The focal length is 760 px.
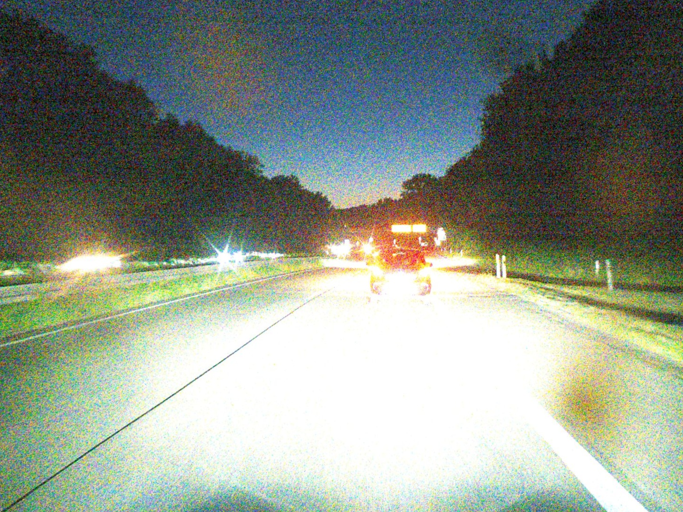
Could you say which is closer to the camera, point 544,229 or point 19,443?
point 19,443

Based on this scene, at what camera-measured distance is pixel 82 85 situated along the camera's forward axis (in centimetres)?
5646

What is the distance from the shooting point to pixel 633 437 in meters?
6.13

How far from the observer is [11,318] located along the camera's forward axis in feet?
45.2

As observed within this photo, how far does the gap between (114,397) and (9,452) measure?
1.98m

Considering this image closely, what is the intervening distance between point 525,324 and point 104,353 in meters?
8.46

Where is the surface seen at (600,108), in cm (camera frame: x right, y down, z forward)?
(1451, -788, 4155)

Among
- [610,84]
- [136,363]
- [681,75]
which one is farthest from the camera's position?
[610,84]

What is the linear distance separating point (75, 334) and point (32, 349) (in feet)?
6.33

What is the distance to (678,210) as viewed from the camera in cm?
3916

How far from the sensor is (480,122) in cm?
7283

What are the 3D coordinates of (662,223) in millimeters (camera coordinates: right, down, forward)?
(17221, -1648, 39721)

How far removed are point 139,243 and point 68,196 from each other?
12424 millimetres

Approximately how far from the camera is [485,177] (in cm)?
7450

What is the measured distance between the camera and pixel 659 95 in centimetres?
3969

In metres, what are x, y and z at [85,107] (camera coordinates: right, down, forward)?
(-19.27, -10.67, 58.14)

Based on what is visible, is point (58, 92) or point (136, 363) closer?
point (136, 363)

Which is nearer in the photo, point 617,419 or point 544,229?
point 617,419

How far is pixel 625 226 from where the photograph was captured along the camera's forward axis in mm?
42369

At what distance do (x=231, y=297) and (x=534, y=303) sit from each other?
30.1 ft

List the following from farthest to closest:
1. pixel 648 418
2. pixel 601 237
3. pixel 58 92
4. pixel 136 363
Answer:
pixel 58 92 → pixel 601 237 → pixel 136 363 → pixel 648 418

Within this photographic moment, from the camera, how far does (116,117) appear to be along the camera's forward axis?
58.8 metres

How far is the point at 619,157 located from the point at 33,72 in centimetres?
3843
